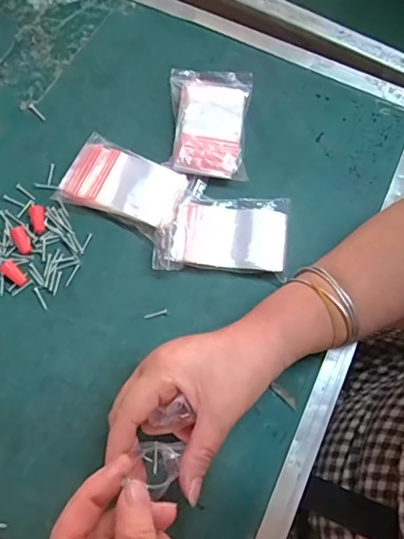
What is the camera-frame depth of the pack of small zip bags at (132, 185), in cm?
42.5
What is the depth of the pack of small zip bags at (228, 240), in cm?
41.2
